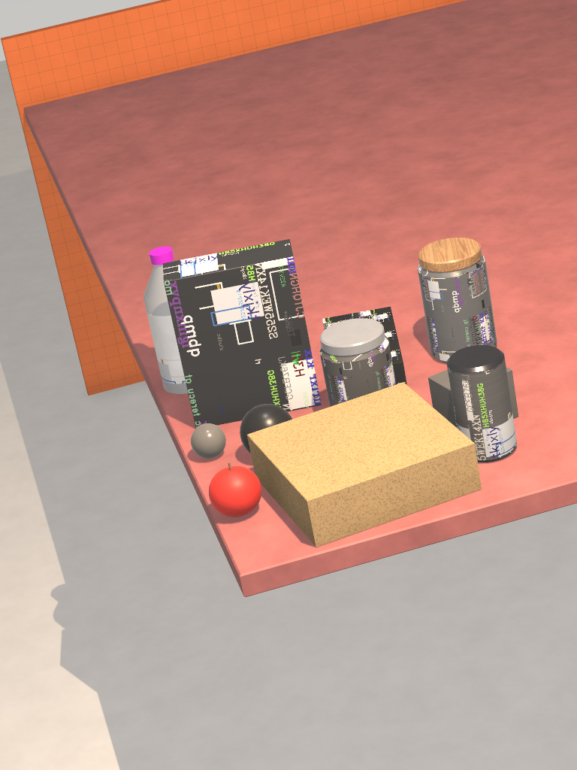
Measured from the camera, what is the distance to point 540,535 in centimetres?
334.4

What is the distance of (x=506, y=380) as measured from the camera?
88.51 inches

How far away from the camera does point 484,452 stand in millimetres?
2266

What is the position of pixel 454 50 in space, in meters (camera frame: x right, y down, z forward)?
(0.313, -0.630, 3.736)

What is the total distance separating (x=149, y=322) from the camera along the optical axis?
2.563m

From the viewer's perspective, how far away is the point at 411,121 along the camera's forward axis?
3.410m

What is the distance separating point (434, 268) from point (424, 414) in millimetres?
261

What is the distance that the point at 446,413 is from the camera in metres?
2.346

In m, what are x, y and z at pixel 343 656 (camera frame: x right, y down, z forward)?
(0.087, 0.427, 3.122)

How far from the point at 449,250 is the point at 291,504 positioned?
0.455 meters

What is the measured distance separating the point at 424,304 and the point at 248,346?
0.239 metres

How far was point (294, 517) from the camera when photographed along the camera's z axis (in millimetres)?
2223

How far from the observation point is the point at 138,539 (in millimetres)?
3576

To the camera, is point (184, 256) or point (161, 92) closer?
point (184, 256)

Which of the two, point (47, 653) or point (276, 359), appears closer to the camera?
point (276, 359)

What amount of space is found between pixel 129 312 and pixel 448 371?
748mm

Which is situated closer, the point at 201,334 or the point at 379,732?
the point at 201,334

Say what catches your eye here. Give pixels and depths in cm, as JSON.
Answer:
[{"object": "can", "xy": [482, 401], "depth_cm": 223.7}, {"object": "jar", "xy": [355, 359], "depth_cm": 235.4}]
